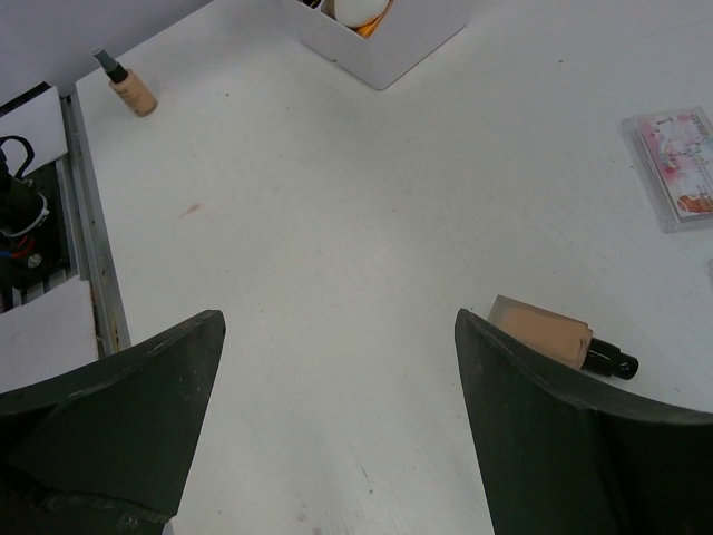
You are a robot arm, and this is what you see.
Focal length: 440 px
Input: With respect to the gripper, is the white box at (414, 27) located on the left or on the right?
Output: right
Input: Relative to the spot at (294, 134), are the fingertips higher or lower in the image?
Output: lower
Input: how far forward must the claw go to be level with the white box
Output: 422 mm
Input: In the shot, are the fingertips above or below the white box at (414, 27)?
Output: below
